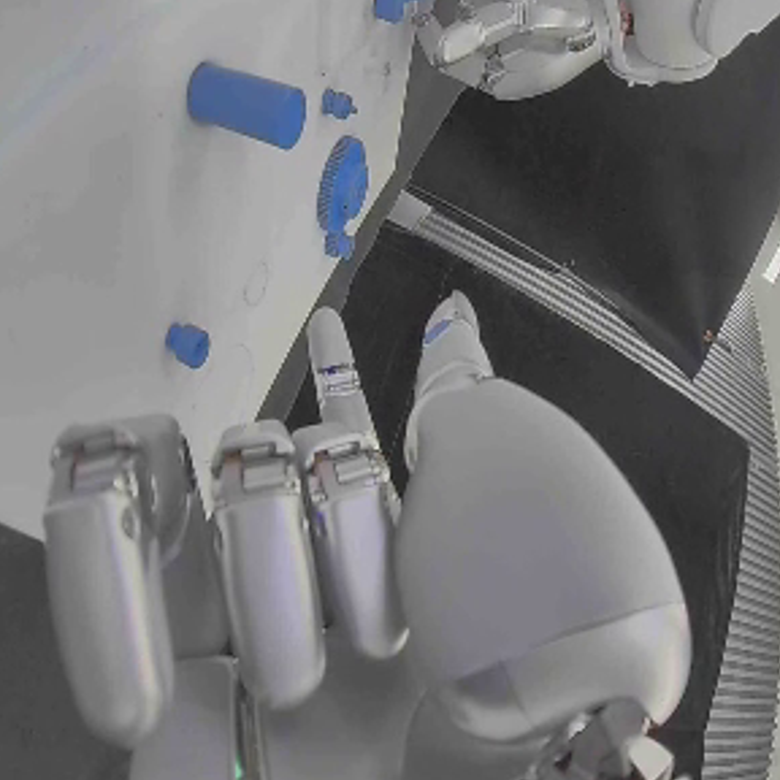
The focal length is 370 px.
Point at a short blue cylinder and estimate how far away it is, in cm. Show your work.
Position in the image: (261, 109)
Edge pixels: (237, 130), (255, 76)
Span in pixels = sqrt((255 - 237)**2 + (130 - 76)**2) = 57 px
Actual span ~ 1.5 cm
Depth = focal length * actual span / span in pixels = 370 * 1.5 / 57 = 9.7 cm
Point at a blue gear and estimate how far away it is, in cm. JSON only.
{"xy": [345, 180], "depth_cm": 24.2}
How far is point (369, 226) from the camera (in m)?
0.411
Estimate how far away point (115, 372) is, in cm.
9.6
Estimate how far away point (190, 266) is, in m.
0.125
